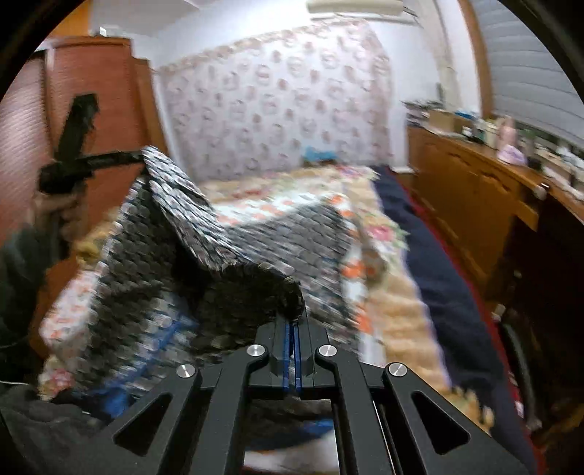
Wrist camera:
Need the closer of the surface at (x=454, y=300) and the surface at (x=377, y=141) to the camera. The surface at (x=454, y=300).
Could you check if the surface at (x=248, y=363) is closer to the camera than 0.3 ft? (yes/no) Yes
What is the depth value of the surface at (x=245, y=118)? It's 6.3 ft away.
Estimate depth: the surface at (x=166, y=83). About 5.5 ft from the camera.
